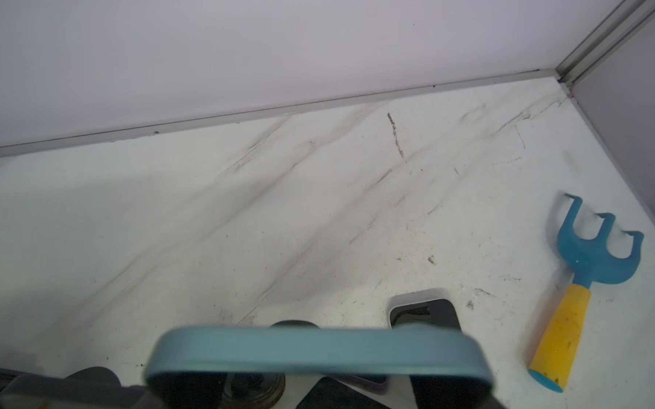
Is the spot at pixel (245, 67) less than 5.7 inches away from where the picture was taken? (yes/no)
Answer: no
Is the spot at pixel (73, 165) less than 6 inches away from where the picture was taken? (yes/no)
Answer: no
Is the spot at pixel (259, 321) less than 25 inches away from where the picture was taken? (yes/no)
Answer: yes
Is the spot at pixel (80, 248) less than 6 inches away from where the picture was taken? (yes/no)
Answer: no
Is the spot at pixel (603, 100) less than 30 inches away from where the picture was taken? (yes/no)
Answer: yes
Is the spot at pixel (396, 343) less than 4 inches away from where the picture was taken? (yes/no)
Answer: yes
